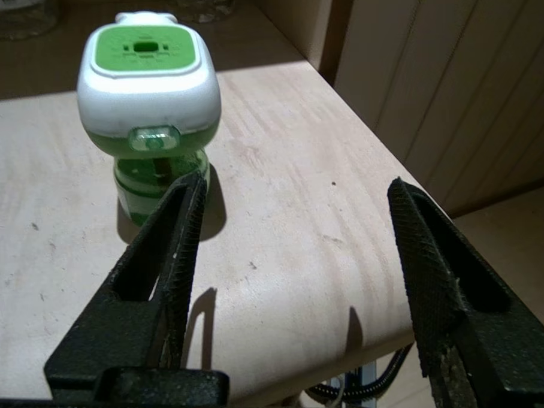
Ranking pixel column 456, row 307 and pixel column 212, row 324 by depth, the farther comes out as pixel column 212, row 324.
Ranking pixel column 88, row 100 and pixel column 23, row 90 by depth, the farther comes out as pixel column 23, row 90.
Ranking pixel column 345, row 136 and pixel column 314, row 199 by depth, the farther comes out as pixel column 345, row 136.
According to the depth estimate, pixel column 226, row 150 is twenty-four centimetres from the camera.
